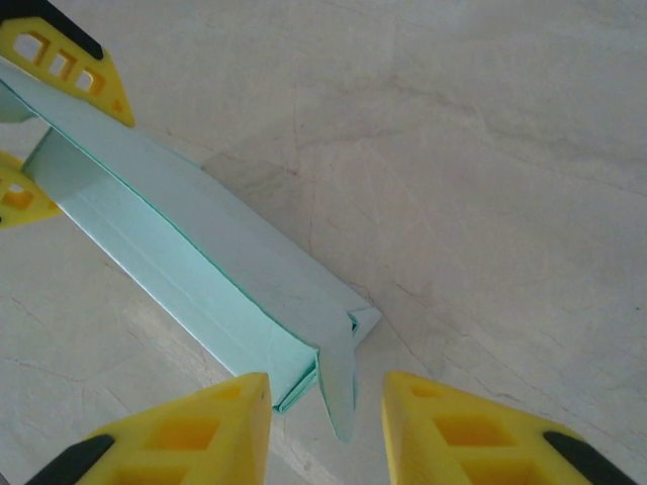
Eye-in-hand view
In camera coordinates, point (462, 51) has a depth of 237 millimeters.
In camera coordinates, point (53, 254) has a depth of 279 millimeters.
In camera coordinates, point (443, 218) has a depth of 228 millimeters.
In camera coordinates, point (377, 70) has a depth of 246 millimeters.
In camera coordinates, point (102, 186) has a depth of 157 millimeters.
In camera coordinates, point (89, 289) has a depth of 270 millimeters.
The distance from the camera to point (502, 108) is 228 millimeters.
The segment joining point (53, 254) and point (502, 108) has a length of 311 millimeters.
